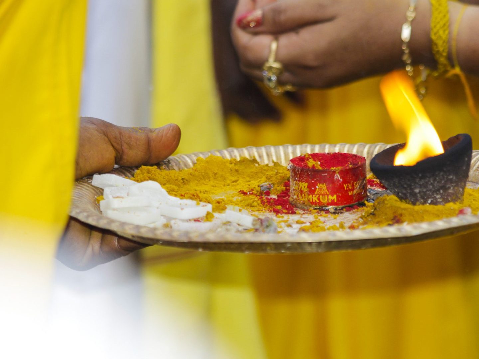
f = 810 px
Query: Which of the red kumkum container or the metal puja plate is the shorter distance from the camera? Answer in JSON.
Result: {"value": "metal puja plate"}
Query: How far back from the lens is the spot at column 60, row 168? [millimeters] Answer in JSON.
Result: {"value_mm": 426}
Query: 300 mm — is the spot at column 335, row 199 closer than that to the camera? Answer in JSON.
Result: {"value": false}
